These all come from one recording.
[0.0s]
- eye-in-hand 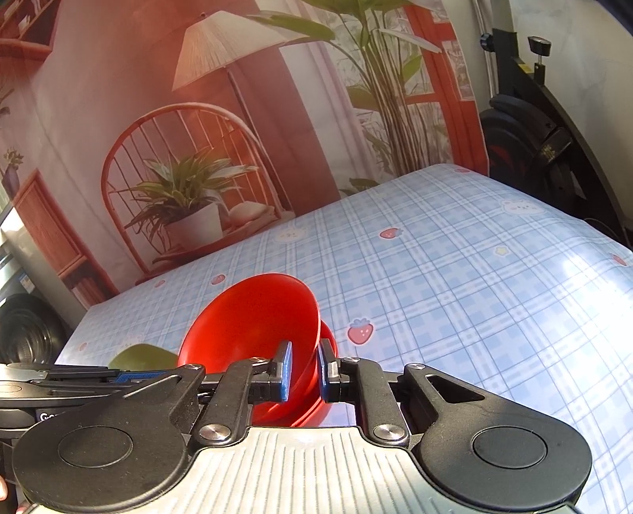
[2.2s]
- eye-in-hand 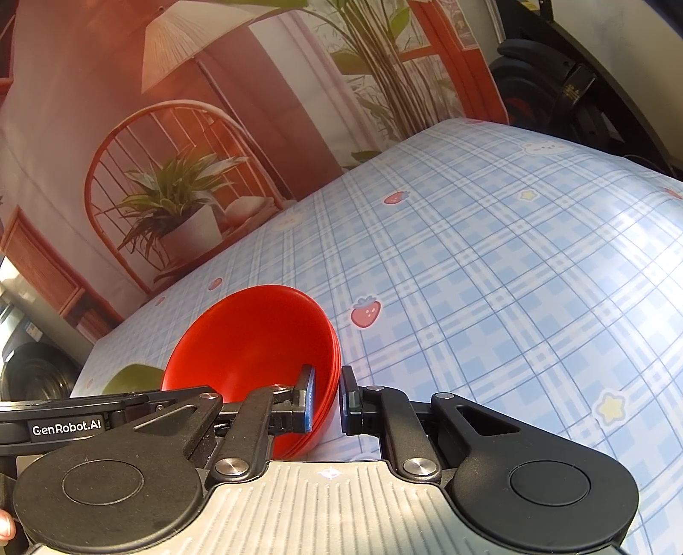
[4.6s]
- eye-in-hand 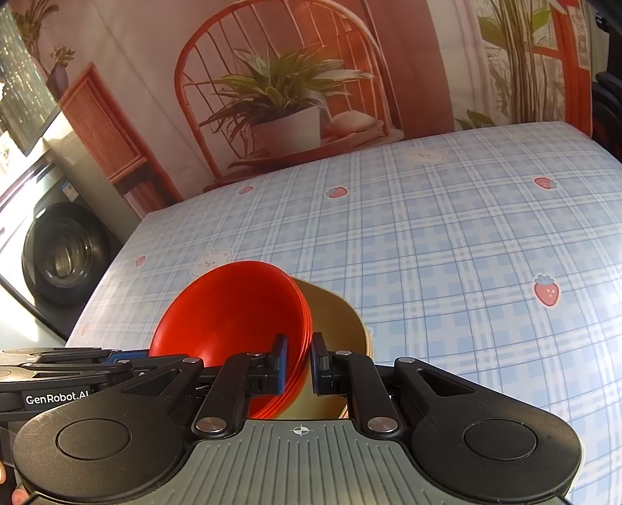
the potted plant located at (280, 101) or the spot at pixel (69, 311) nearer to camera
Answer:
It's the potted plant located at (280, 101).
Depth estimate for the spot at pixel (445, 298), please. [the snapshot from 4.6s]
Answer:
The depth is 21.4 centimetres.
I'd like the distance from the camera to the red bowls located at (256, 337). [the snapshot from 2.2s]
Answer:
19.3 centimetres, roughly.
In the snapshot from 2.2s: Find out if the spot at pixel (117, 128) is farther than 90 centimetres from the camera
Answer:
No.
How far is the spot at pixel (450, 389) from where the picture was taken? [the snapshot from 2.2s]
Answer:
Close to 16.1 centimetres.
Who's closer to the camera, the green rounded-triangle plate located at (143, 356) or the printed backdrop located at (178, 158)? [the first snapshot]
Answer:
It's the green rounded-triangle plate.
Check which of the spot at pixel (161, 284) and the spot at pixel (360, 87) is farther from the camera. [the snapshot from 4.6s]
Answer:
The spot at pixel (360, 87) lies farther out.
